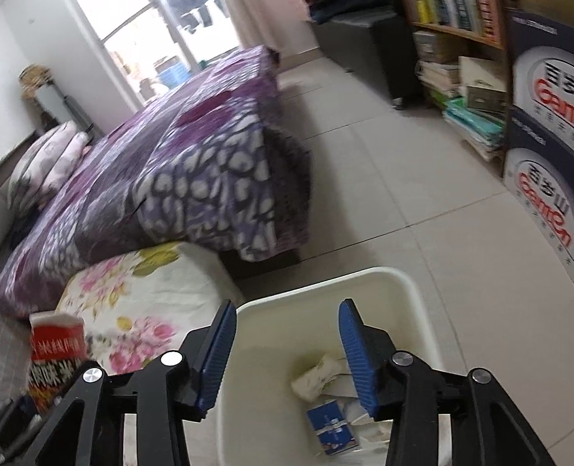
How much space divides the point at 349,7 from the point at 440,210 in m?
1.230

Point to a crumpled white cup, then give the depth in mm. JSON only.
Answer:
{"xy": [317, 374], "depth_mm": 387}

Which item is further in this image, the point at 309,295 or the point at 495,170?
the point at 495,170

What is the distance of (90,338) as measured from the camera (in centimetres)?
38.2

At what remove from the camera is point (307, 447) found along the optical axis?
35.0 cm

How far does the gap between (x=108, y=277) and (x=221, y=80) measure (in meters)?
0.783

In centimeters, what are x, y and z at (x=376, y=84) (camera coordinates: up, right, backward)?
(64.5, 38.2, -101.8)

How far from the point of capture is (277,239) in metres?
0.500

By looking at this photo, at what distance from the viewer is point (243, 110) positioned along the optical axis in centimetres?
52.4

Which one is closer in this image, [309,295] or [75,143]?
[309,295]

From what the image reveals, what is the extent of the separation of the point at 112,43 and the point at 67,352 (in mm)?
2870

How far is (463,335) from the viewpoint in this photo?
0.406 meters

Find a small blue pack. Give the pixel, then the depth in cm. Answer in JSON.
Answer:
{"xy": [333, 427], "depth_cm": 35.8}

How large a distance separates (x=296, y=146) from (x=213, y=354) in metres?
0.445

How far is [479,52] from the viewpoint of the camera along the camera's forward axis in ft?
1.937

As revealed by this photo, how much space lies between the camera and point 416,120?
0.888 m

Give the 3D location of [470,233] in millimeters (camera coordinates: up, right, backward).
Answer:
(3, 422, -531)

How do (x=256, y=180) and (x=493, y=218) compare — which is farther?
(x=493, y=218)

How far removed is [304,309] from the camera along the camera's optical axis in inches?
12.45
